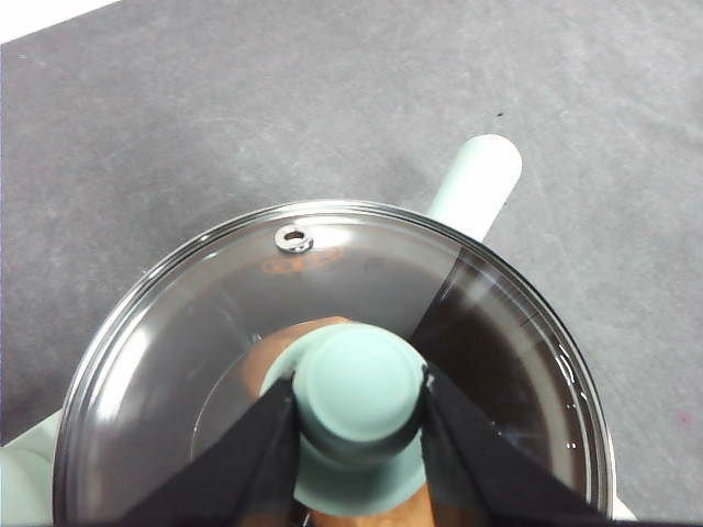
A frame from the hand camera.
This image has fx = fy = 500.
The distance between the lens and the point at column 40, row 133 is 14.1 in.
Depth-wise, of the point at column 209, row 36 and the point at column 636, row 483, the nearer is the point at column 636, row 483.
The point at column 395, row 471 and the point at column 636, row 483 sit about 9.6 in from each other.
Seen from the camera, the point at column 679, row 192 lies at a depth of 15.7 in.
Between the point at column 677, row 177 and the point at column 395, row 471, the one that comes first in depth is the point at column 395, row 471.
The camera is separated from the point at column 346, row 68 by 16.6 in.
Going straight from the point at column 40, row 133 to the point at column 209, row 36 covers 6.1 in.
